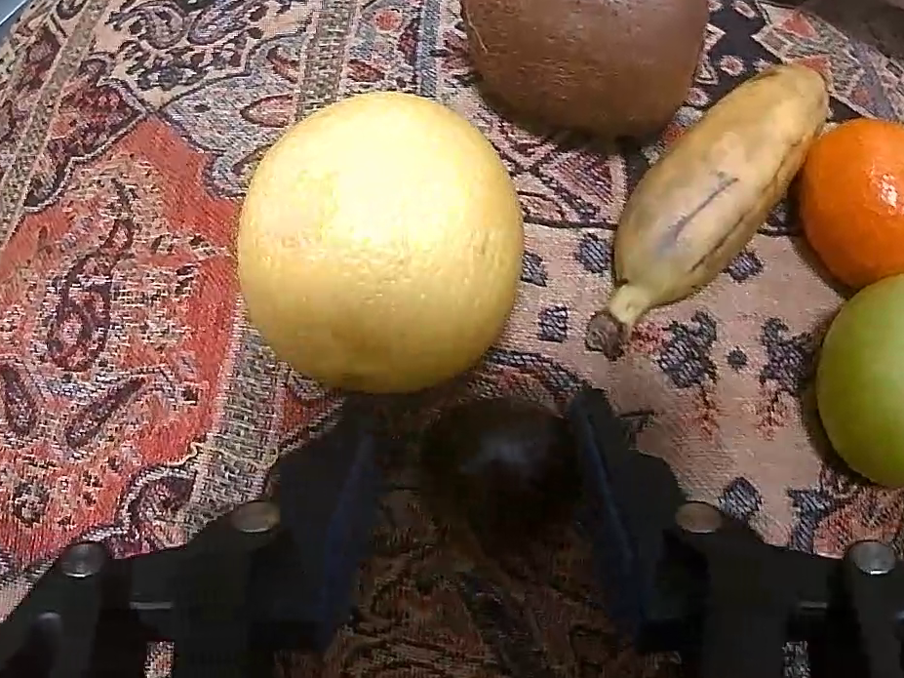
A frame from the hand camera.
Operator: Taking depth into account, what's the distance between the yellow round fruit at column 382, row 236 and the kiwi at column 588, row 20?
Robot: 2.8in
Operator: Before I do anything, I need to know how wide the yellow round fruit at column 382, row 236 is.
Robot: 2.0in
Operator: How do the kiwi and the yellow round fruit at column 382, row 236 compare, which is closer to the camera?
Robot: the yellow round fruit
